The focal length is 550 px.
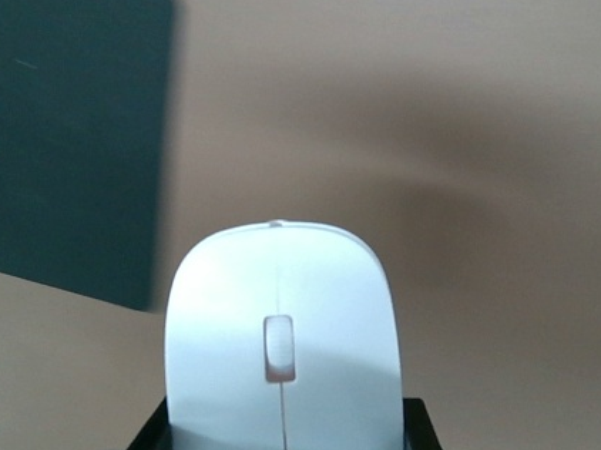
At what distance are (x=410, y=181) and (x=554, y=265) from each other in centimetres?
9.4

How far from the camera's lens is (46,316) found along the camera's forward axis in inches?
15.69

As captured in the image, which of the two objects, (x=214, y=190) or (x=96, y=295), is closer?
(x=214, y=190)

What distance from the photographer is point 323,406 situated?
13.9 centimetres

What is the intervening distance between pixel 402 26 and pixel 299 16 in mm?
53

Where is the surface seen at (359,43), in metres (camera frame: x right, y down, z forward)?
(0.030, -0.093, 0.280)

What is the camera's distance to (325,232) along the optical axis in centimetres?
13.9

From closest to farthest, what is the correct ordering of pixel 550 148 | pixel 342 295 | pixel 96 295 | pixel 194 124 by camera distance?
pixel 342 295
pixel 550 148
pixel 194 124
pixel 96 295

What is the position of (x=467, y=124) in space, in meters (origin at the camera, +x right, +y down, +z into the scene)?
(0.087, -0.052, 0.283)

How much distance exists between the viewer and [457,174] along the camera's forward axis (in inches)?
11.60

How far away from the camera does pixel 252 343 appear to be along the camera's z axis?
0.139 metres

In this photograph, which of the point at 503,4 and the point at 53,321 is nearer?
the point at 503,4

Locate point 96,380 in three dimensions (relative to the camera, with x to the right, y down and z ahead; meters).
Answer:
(-0.149, 0.114, 0.411)

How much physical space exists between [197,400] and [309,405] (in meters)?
0.028

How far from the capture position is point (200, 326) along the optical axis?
0.460 ft

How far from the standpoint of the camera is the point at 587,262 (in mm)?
296

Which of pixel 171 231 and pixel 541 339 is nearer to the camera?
pixel 541 339

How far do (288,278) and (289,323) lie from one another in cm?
1.1

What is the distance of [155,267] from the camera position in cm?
36.1

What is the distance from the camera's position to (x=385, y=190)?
0.307m

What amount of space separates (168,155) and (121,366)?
166 millimetres

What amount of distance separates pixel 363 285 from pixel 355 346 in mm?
16

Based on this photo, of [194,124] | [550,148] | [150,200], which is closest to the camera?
[550,148]
